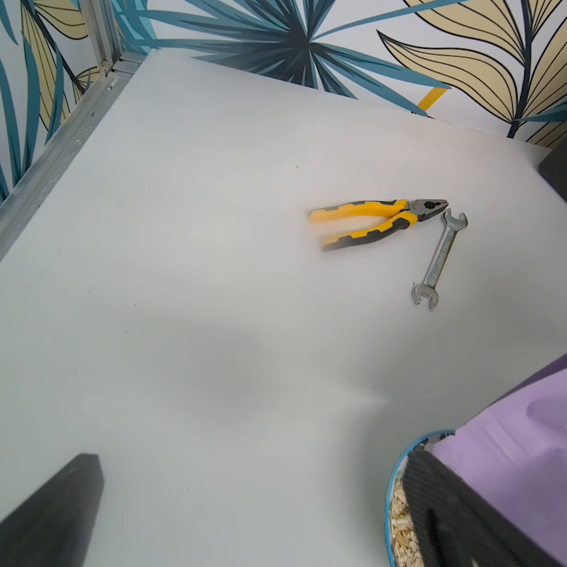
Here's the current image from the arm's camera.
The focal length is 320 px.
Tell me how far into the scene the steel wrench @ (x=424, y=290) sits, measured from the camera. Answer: I'd estimate 34 centimeters.
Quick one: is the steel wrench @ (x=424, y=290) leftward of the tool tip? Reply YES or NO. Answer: NO
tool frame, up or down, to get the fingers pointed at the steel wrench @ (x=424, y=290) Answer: The gripper should go down.
